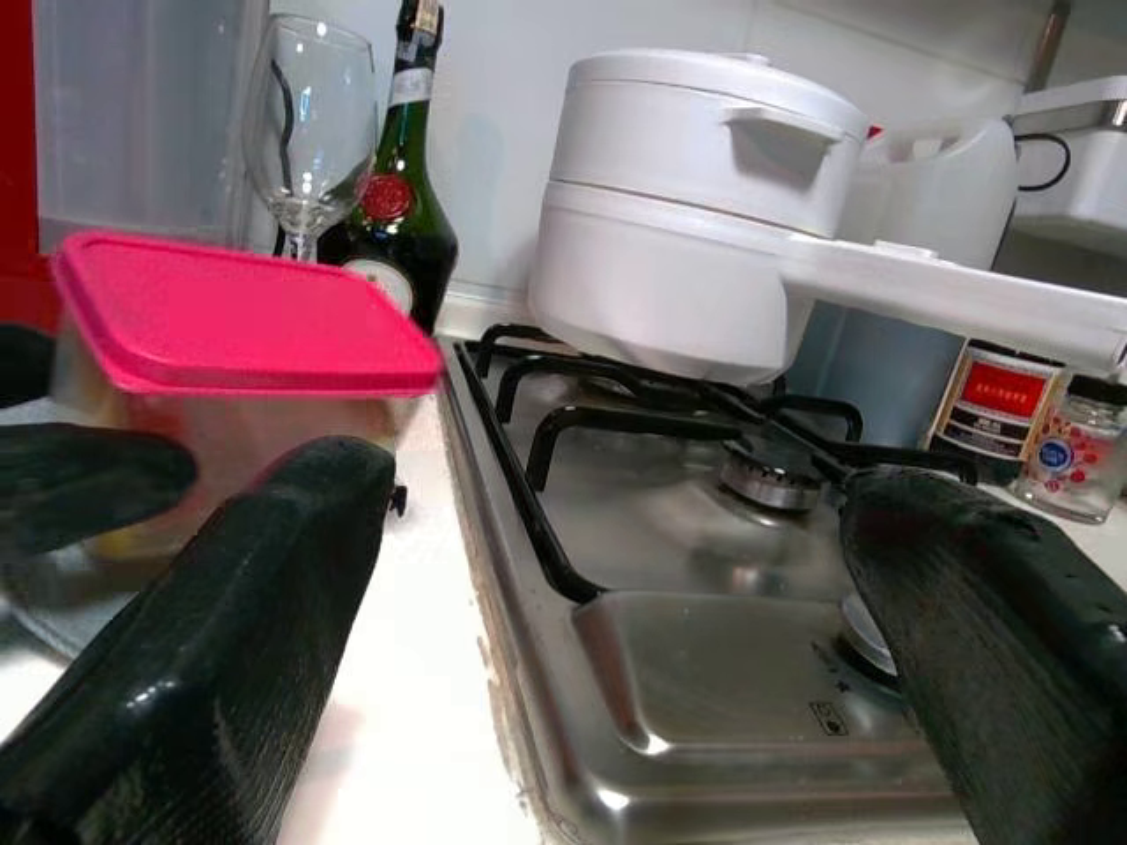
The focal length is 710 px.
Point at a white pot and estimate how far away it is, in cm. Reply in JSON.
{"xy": [726, 132], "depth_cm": 37.5}
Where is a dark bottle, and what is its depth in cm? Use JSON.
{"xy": [397, 238], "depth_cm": 48.0}
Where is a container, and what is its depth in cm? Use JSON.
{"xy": [240, 356], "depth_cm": 16.9}
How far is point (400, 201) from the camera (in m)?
0.48
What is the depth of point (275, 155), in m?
0.43
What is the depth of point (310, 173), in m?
0.44
